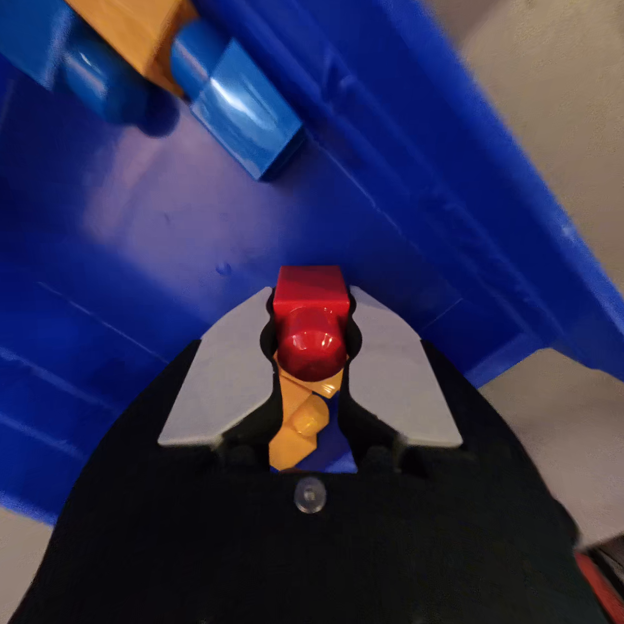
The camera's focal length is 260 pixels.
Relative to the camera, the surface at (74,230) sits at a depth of 0.16 metres.
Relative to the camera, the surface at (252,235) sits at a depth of 0.16 metres.
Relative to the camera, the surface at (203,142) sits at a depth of 0.14 metres.
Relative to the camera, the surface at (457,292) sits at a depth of 0.17 metres.
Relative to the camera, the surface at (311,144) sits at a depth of 0.14 metres.
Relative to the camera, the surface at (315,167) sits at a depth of 0.14 metres.
